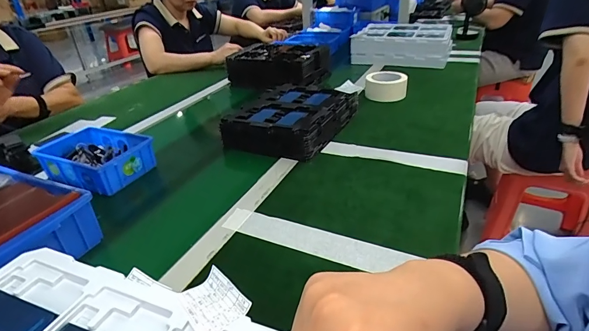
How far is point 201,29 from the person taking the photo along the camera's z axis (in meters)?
1.554

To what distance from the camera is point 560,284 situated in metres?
0.278

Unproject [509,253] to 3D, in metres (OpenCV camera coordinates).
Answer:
(0.188, 0.077, 0.313)

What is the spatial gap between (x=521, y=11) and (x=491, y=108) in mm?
576

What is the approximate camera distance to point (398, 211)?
564 millimetres

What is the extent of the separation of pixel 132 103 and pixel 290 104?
54.1 centimetres

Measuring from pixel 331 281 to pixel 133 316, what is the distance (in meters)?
0.206

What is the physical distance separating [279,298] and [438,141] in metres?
0.521

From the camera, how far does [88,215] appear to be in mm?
513

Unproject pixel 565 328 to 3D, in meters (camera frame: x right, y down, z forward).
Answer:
(0.210, 0.127, 0.278)

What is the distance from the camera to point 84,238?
0.516 metres

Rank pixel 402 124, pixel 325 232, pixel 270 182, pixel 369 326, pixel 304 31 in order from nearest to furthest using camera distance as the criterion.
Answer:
1. pixel 369 326
2. pixel 325 232
3. pixel 270 182
4. pixel 402 124
5. pixel 304 31

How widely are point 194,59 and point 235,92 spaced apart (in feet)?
0.774

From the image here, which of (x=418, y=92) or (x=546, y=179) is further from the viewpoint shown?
(x=546, y=179)

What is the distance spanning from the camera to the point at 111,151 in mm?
751

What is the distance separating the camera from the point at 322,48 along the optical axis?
1.147 meters

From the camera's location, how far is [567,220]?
147.5cm

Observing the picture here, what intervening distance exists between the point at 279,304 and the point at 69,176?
1.624 ft

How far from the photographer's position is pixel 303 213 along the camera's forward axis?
1.841 ft

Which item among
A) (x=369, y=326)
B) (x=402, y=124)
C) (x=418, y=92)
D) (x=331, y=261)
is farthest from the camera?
(x=418, y=92)

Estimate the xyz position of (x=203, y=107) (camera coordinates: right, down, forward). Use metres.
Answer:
(-0.394, -0.252, 1.558)

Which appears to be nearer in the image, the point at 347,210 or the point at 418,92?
the point at 347,210

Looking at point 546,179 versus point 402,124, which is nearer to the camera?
point 402,124
